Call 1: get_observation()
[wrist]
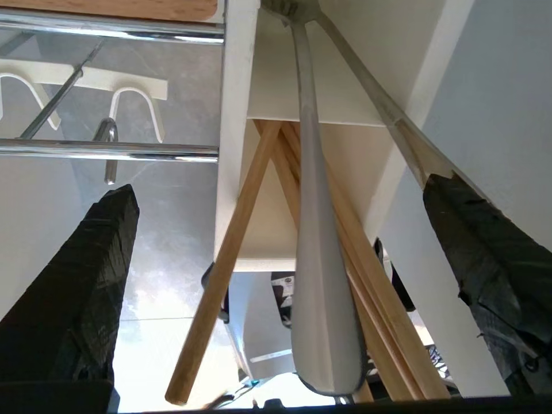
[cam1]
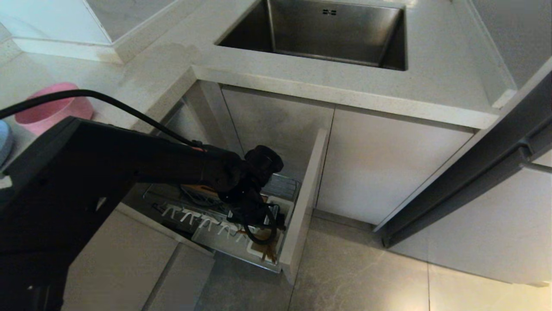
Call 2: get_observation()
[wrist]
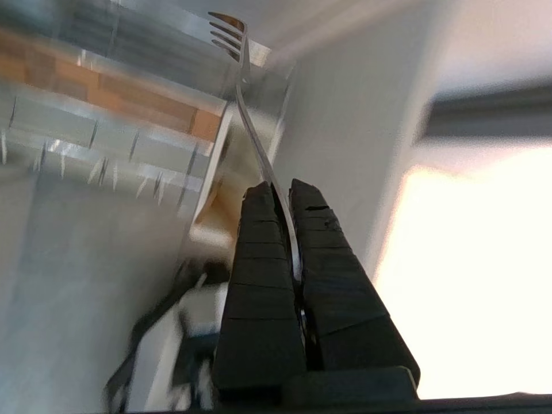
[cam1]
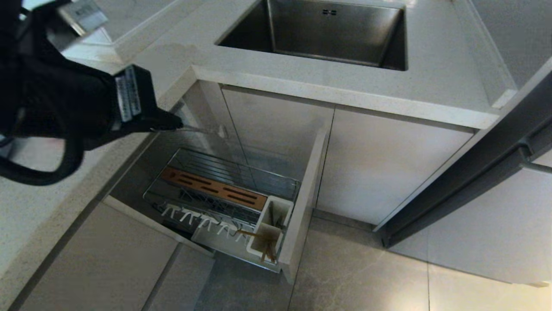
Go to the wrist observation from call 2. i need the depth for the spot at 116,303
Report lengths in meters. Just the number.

0.964

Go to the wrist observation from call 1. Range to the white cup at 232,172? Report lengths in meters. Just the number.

0.154

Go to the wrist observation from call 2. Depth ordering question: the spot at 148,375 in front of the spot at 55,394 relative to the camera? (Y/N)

Y.

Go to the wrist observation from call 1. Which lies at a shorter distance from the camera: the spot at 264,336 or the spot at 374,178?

spot at 374,178

